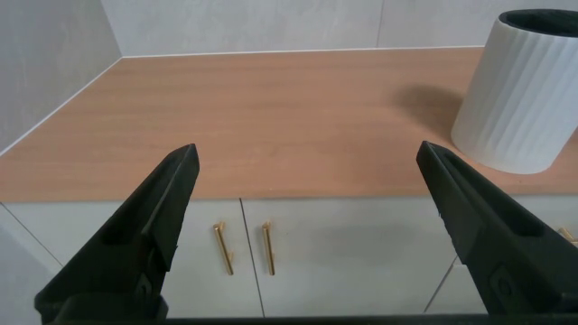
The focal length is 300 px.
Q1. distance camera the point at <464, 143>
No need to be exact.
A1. 44 cm

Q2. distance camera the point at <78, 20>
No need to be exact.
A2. 66 cm

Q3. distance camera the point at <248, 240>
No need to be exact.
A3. 47 cm

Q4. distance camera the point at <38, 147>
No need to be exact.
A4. 50 cm

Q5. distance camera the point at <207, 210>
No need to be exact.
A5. 42 cm

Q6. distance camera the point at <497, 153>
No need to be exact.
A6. 40 cm

